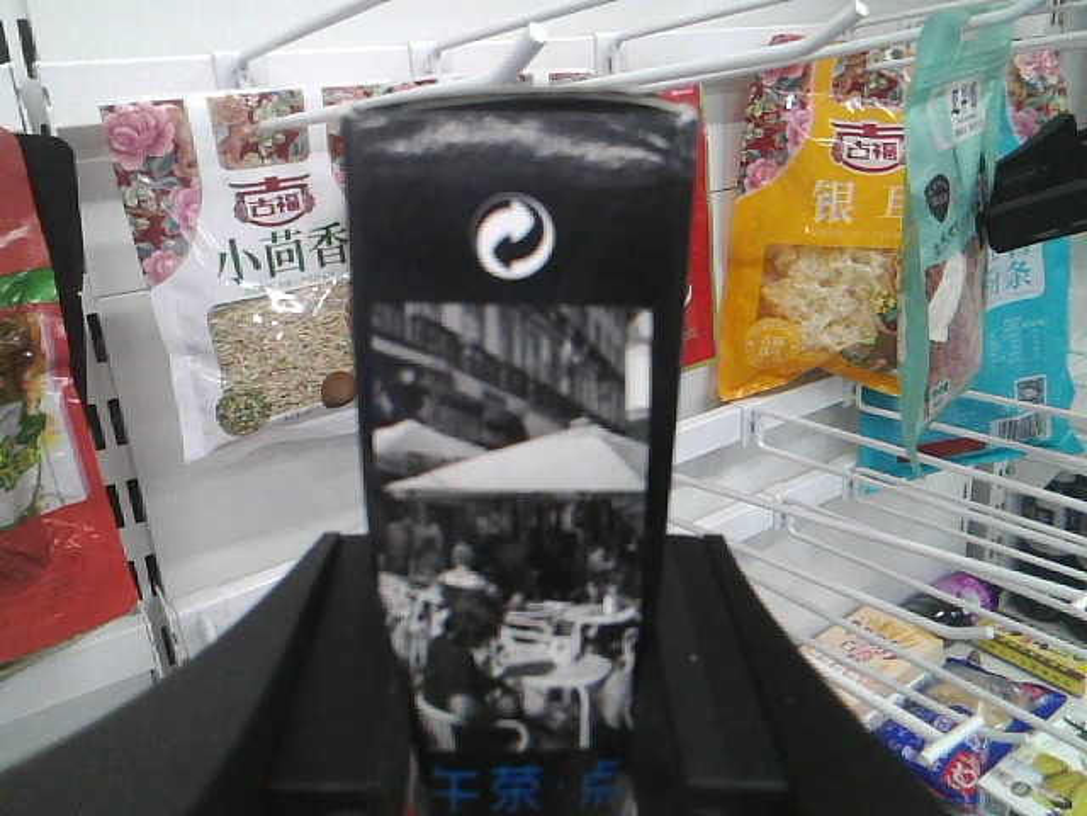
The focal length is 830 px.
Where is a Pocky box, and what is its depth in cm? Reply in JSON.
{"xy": [522, 225], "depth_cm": 7.3}
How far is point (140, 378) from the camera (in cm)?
46.7
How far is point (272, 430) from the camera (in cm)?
44.7
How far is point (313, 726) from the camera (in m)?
0.077
